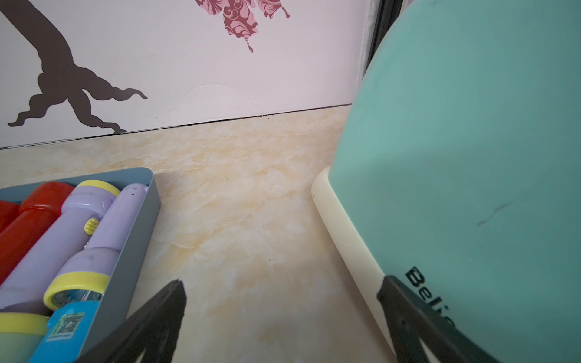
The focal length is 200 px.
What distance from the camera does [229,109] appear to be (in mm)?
461

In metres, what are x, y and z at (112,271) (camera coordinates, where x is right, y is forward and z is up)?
(-0.139, 0.165, -0.072)

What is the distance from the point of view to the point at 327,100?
0.505m

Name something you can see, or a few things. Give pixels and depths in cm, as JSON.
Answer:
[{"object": "mint toaster", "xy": [471, 156], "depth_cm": 8.9}]

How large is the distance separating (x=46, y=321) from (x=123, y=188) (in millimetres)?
138

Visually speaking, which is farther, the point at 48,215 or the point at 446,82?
the point at 48,215

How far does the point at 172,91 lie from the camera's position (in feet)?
1.379

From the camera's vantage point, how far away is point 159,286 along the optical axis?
0.618 ft

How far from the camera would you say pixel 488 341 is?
0.089 metres

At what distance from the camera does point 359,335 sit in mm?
157

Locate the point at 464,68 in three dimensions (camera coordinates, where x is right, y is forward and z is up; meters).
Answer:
(0.080, 0.090, 0.045)

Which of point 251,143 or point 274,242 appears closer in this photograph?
point 274,242

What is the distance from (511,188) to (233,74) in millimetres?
449

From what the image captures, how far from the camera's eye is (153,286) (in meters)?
0.189

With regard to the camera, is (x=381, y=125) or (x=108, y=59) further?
(x=108, y=59)

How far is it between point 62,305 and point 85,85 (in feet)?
1.314

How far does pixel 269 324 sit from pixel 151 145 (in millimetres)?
343

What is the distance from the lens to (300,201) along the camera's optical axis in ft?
0.845
